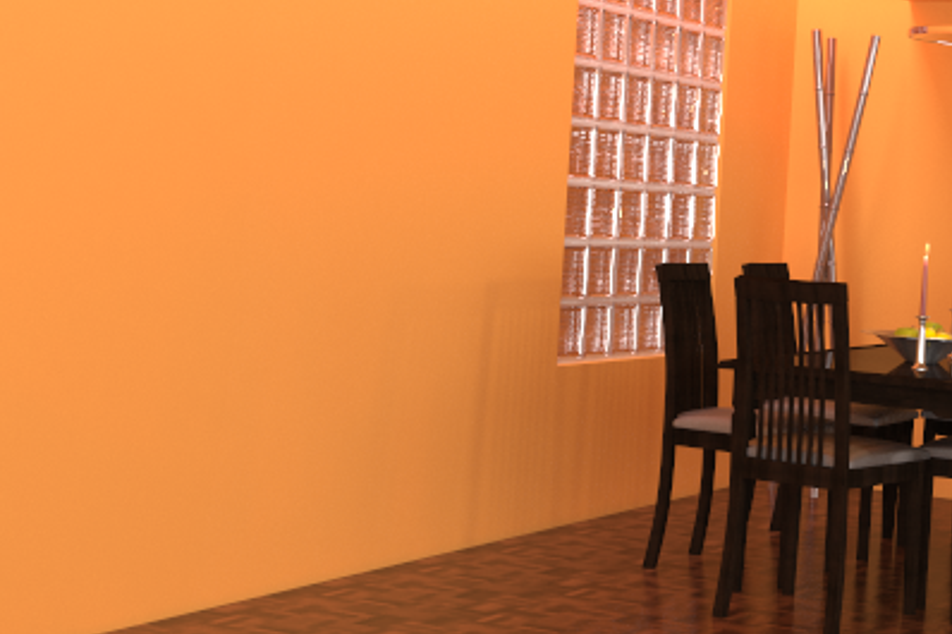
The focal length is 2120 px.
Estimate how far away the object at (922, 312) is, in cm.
538.2
